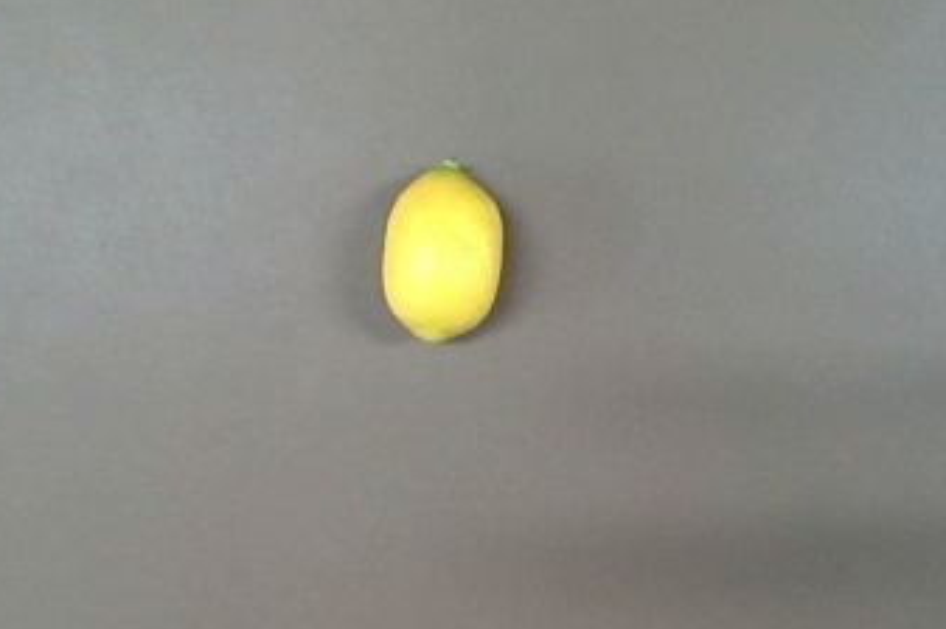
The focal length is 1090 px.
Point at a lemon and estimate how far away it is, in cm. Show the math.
Location: (444, 231)
Edges: (442, 167), (442, 341)
Span in pixels = 341 - 167 = 174 px
Physical span ≈ 8.7 cm
Distance from the camera = focal length × physical span / span in pixels = 1090 × 8.7 / 174 = 54.5 cm
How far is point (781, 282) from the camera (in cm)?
59.6
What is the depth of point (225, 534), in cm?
62.2
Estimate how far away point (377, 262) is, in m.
0.598
